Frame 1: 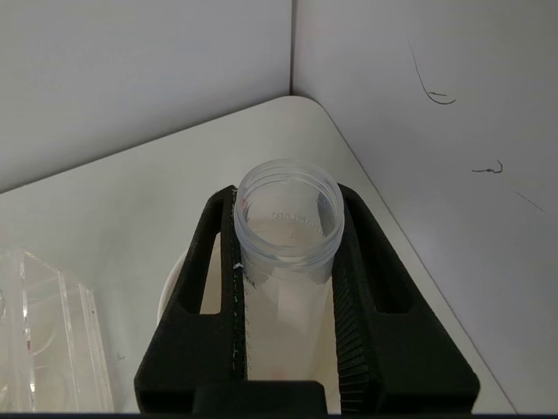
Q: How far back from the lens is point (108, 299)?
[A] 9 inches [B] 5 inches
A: [A]
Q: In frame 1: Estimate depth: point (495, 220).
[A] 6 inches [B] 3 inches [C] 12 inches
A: [A]
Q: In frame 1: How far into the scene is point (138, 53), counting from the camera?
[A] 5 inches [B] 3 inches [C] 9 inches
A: [C]
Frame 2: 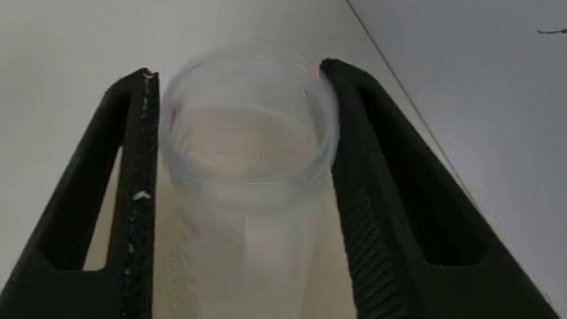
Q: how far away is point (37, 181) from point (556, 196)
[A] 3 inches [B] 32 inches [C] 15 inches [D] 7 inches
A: [D]
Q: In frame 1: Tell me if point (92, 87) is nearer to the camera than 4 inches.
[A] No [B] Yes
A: [A]
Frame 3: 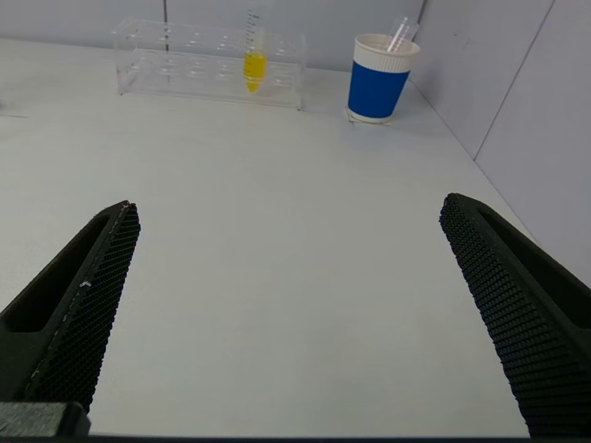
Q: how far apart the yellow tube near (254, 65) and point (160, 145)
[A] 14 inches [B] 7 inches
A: [B]
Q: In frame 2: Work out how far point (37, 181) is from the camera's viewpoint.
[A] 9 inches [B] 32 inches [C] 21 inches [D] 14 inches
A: [A]
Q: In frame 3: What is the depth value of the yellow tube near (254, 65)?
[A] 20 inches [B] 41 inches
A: [A]
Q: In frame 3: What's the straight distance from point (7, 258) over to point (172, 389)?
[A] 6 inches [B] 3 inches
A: [A]
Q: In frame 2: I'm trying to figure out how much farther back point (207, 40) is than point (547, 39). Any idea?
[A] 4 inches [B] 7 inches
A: [A]
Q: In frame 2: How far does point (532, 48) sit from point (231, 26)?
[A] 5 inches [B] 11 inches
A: [A]
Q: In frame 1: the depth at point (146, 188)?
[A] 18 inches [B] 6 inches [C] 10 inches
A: [C]
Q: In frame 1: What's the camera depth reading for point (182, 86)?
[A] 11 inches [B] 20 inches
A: [A]
